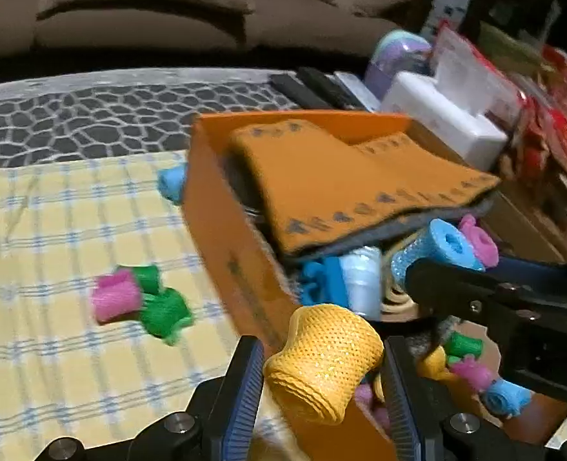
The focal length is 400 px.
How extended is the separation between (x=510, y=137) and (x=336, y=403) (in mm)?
514

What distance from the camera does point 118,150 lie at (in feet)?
1.231

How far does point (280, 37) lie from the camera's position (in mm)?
991

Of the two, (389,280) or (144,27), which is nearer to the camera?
(389,280)

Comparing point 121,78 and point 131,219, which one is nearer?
point 131,219

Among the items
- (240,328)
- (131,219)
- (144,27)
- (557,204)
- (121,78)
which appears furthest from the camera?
(144,27)

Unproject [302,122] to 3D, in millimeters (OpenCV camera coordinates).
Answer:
(14, -85, 307)

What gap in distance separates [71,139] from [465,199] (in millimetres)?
379

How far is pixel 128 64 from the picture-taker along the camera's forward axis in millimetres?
858

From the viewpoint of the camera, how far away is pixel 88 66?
0.807 m

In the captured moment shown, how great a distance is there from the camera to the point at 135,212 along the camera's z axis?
31.8 cm

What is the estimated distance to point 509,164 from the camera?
0.469 m

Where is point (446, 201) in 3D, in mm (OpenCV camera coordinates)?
(121, -23, 281)

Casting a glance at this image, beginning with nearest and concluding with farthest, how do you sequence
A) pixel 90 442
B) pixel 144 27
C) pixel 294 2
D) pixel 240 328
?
pixel 90 442
pixel 240 328
pixel 144 27
pixel 294 2

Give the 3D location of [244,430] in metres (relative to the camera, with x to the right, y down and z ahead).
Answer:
(-0.010, 0.048, 0.088)

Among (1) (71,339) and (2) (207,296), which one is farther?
(2) (207,296)

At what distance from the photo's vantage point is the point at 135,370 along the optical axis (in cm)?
22.3

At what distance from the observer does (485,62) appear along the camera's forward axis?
0.469m

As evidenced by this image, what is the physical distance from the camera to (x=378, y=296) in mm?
230

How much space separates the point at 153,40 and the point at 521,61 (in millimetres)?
770

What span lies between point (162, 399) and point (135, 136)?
0.930ft

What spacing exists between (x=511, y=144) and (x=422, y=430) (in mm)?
523

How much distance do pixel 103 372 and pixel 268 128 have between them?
20.5cm
